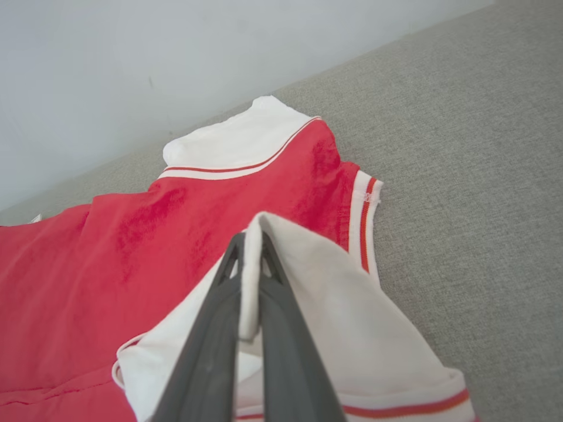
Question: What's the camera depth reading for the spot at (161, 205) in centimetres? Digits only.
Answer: 24.7

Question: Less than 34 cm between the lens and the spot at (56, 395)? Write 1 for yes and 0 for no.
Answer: 1

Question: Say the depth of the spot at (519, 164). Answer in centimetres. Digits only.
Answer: 17.9

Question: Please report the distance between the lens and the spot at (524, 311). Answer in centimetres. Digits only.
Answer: 13.6

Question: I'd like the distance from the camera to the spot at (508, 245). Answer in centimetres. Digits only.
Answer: 15.4

